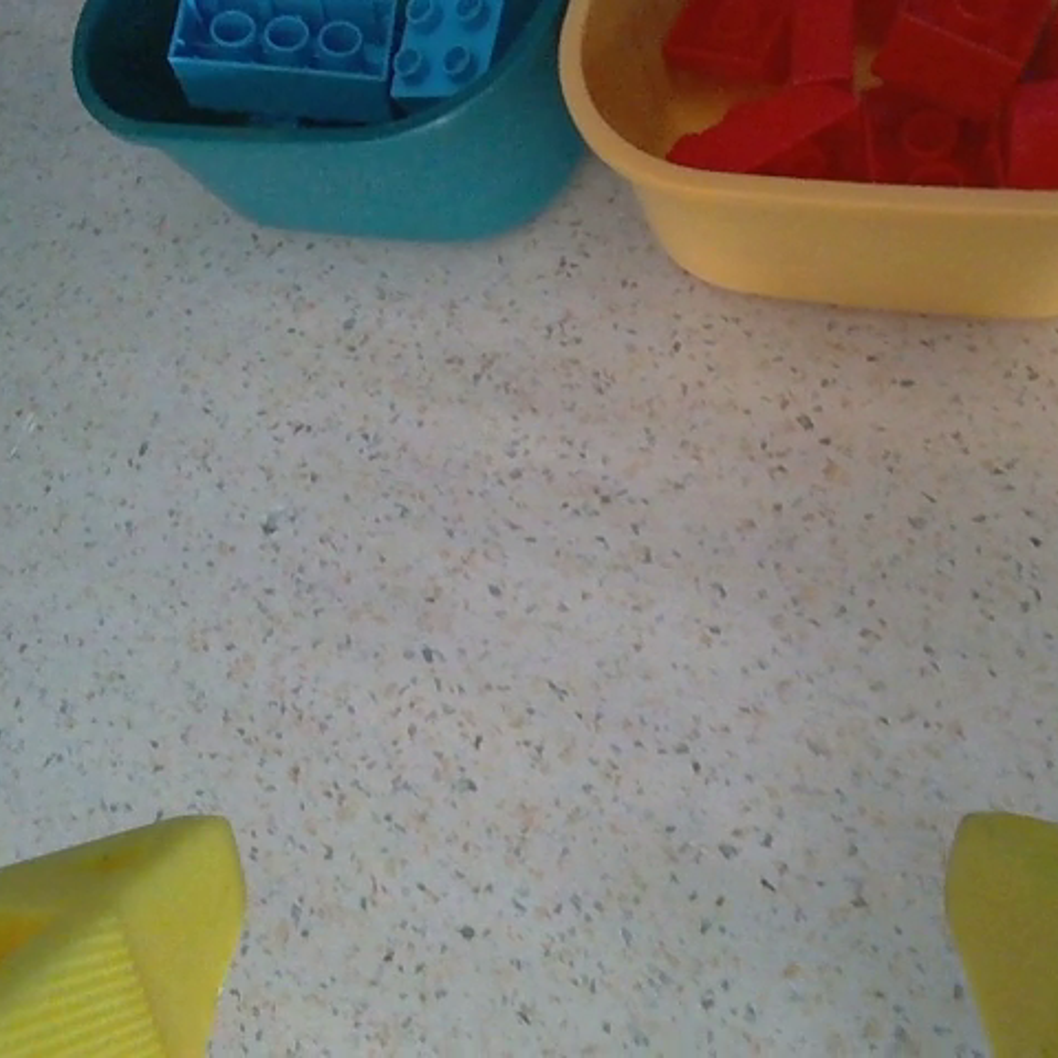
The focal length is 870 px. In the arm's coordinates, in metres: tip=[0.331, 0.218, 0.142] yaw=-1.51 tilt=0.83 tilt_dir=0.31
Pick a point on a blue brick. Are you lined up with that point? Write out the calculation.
Blue brick: pixel (274, 60)
Where the gripper would land if lowered vertically: (730, 847)
Offset right in the picture: about -0.114 m
Offset up in the picture: about 0.225 m
Picture right, in the arm's axes = (cos(yaw), sin(yaw)) = (cos(-1.51), sin(-1.51)) = (0.061, -0.998)
Picture up, in the arm's axes = (-sin(yaw), cos(yaw)) = (0.998, 0.061)
Move = offset right * picture right + offset up * picture up = -0.114 * (0.061, -0.998) + 0.225 * (0.998, 0.061) = (0.218, 0.127) m
New position = tip + move = (0.331, 0.218) + (0.218, 0.127) = (0.549, 0.345) m
Distance to move = sqrt(0.218^2 + 0.127^2) = 0.252 m
Lined up (within 0.02 m)? 0.252 >= 0.02, so no
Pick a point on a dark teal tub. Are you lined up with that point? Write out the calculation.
Dark teal tub: pixel (470, 166)
Where the gripper would land if lowered vertically: (730, 847)
Offset right in the picture: about -0.051 m
Offset up in the picture: about 0.174 m
Picture right, in the arm's axes = (cos(yaw), sin(yaw)) = (cos(-1.51), sin(-1.51)) = (0.061, -0.998)
Picture up, in the arm's axes = (-sin(yaw), cos(yaw)) = (0.998, 0.061)
Move = offset right * picture right + offset up * picture up = -0.051 * (0.061, -0.998) + 0.174 * (0.998, 0.061) = (0.171, 0.062) m
New position = tip + move = (0.331, 0.218) + (0.171, 0.062) = (0.502, 0.280) m
Distance to move = sqrt(0.171^2 + 0.062^2) = 0.182 m
Lined up (within 0.02 m)? 0.182 >= 0.02, so no
